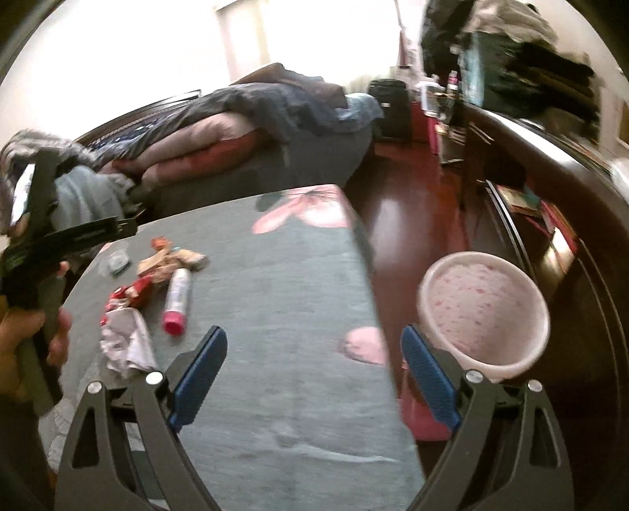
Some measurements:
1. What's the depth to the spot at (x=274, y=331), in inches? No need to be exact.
8 in
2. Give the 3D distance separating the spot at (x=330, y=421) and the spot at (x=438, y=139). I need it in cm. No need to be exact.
226 cm
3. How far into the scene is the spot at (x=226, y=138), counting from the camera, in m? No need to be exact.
0.53 m
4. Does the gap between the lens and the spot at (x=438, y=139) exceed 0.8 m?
yes
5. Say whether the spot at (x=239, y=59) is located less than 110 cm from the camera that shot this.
no
